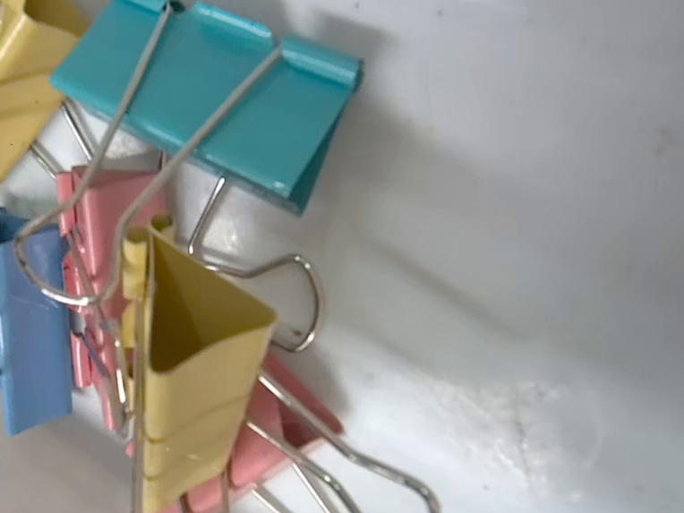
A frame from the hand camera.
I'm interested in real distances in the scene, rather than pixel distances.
The estimated distance from pixel (187, 143) to pixel (218, 462) is 0.060 meters.
Between pixel (363, 205) and pixel (187, 143), the greater distance from the camera belongs to pixel (363, 205).
The range from the camera to pixel (284, 473) is 0.145 meters.
